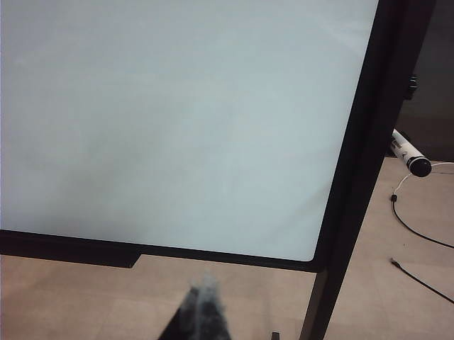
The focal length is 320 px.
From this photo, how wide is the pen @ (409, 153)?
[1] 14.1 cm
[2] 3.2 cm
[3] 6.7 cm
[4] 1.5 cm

[4]

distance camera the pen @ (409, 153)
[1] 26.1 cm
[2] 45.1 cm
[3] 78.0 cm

[1]

